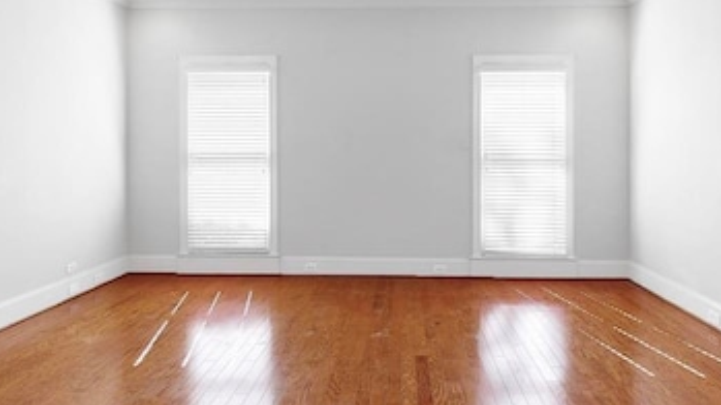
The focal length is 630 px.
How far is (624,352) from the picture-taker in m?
4.14

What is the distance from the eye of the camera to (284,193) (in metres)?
6.75

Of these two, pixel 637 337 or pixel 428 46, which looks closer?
pixel 637 337

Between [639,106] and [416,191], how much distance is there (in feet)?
7.93

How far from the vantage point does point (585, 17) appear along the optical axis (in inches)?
250

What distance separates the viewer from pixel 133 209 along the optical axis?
6.91 m

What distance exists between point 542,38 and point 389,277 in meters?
2.99

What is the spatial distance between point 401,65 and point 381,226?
5.69 ft

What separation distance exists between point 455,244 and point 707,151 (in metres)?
2.67

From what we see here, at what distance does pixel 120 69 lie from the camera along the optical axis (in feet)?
21.9

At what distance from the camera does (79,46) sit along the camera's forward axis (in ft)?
19.3

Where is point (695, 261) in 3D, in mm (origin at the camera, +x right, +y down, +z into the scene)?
(2728, 472, 5005)

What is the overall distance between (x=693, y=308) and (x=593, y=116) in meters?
2.26

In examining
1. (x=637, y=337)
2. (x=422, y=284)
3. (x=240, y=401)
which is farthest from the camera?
(x=422, y=284)

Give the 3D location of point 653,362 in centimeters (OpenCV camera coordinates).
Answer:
(186, 100, 393)

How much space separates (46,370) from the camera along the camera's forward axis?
393cm

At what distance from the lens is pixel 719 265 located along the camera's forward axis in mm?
4595

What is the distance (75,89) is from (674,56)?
17.7 feet

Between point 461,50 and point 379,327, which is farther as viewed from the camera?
point 461,50

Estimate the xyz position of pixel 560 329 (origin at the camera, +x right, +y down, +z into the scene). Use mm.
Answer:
(1514, 947, 4701)

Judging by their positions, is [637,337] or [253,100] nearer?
[637,337]

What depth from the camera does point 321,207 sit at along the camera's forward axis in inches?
265

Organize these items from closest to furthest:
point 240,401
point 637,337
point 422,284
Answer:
1. point 240,401
2. point 637,337
3. point 422,284
